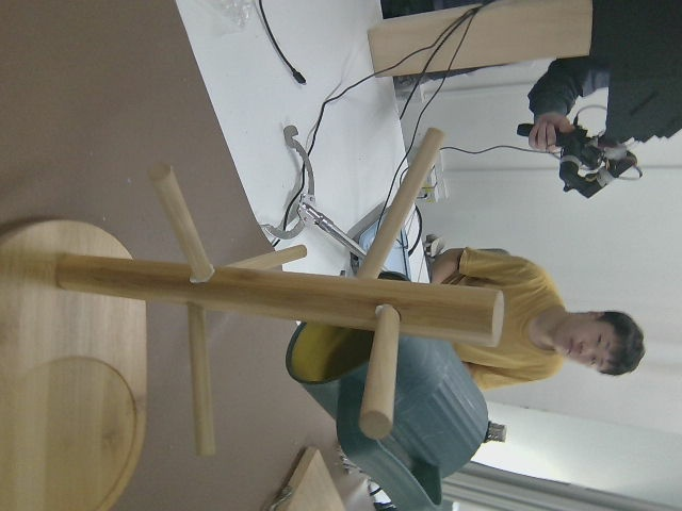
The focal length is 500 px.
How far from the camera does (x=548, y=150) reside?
1.173 m

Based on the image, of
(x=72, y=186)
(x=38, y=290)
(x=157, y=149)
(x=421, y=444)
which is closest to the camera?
(x=421, y=444)

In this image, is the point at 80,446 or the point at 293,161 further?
the point at 293,161

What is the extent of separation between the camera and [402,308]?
8.57 inches

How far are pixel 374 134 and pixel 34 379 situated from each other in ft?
2.777

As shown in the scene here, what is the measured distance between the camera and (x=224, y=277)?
10.55 inches

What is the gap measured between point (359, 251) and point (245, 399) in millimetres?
432

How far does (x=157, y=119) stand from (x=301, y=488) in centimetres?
46.0

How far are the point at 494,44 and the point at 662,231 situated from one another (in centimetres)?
176.1

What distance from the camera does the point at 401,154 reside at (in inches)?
46.77

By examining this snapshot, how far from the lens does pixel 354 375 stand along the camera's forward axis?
220 millimetres

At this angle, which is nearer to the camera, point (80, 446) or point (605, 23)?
point (80, 446)

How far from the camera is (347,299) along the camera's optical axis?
23.0cm

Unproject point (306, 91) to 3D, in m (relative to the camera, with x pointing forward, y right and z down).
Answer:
(0.799, -0.057, -0.270)

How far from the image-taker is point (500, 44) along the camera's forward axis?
879 mm

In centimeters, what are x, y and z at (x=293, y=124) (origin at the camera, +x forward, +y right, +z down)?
(77.0, -7.4, -20.9)

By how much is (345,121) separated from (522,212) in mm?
1752

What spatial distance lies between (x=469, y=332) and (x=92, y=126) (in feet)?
0.985

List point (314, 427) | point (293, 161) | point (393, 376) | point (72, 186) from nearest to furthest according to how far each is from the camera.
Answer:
point (393, 376) < point (72, 186) < point (314, 427) < point (293, 161)

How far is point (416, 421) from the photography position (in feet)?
0.832

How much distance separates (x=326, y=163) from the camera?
0.870 m

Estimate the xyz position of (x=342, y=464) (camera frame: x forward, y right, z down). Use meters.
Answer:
(0.738, 0.002, 0.307)
